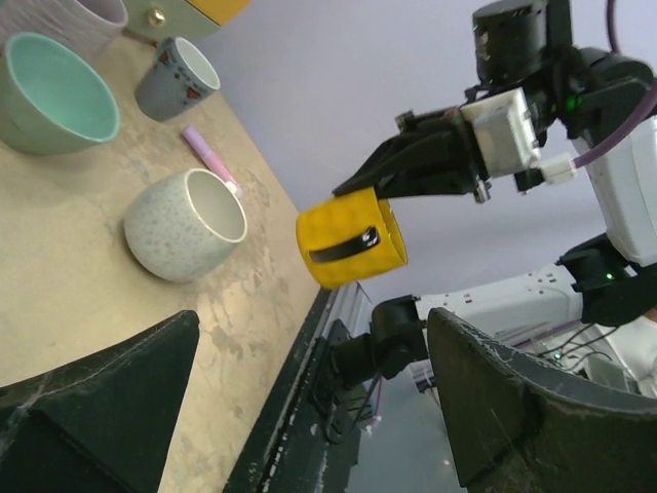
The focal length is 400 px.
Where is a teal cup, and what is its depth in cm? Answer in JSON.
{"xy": [58, 107], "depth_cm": 34.3}
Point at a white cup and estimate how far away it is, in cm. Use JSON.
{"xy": [186, 223], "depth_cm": 33.0}
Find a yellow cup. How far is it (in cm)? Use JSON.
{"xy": [350, 240], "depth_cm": 34.1}
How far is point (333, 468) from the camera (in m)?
0.460
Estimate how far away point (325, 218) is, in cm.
36.5
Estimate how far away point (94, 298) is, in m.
0.309
